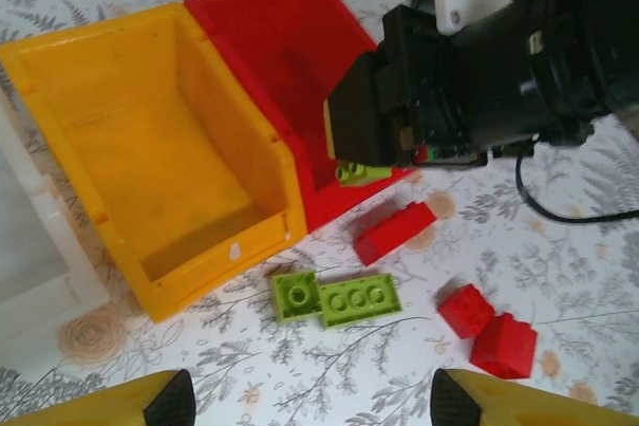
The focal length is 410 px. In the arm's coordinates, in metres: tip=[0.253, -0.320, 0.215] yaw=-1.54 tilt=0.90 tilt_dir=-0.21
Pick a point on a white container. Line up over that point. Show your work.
White container: pixel (30, 277)
Spot straight below the gripper: (226, 409)
Offset right in the picture ≈ -0.131 m
Offset up in the picture ≈ 0.079 m
Picture right, in the arm's axes = (cos(yaw), sin(yaw)) = (cos(-1.54), sin(-1.54)) = (0.031, -1.000)
Picture up, in the arm's axes = (-sin(yaw), cos(yaw)) = (1.000, 0.031)
Move = offset right × picture right + offset up × picture up = -0.131 × (0.031, -1.000) + 0.079 × (1.000, 0.031) = (0.075, 0.133) m
Goal = tip + move = (0.253, -0.320) + (0.075, 0.133) = (0.328, -0.187) m
Length of the move = √(0.075² + 0.133²) = 0.153 m
Lined up before moving (within 0.02 m)? 0.153 ≥ 0.02, so no
